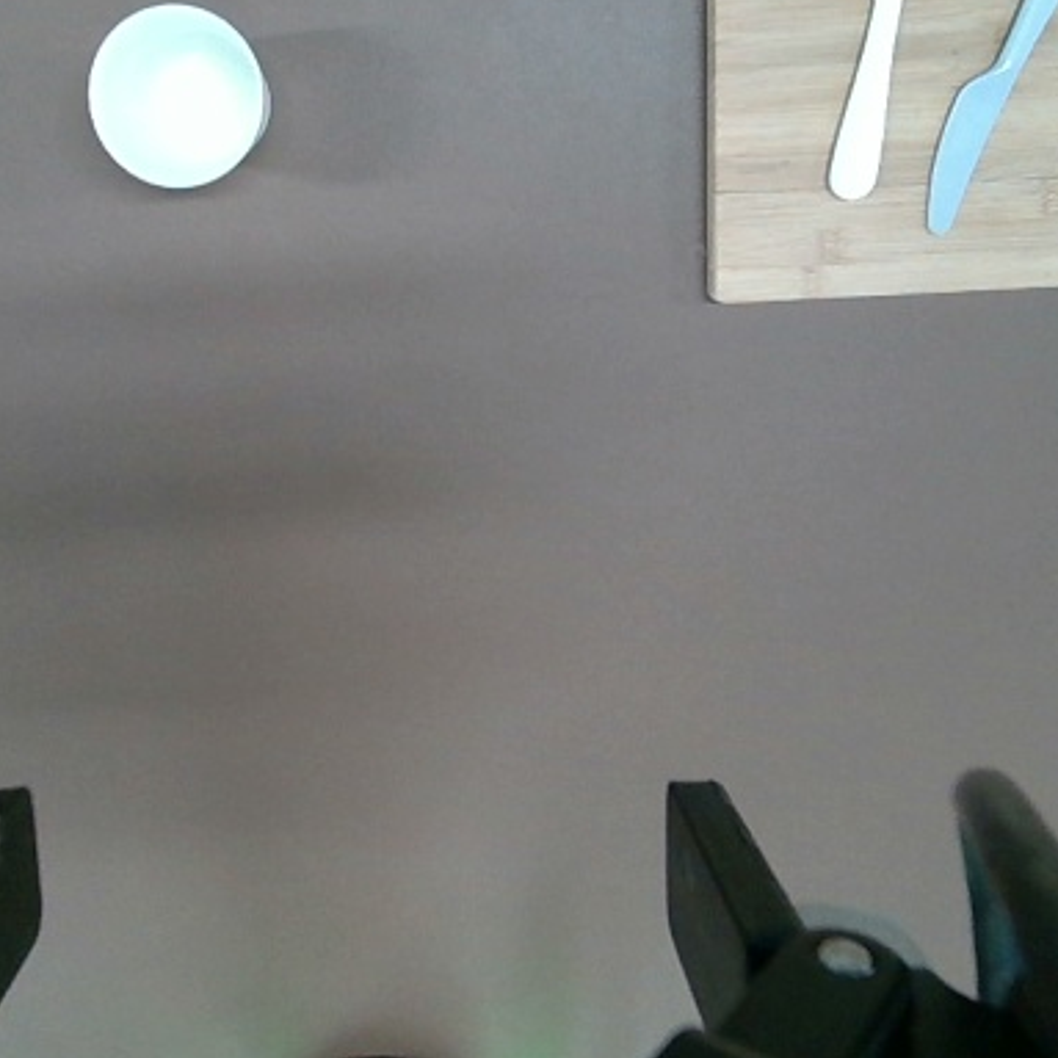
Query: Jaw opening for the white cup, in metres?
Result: 0.077 m
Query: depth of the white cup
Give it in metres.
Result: 0.465 m
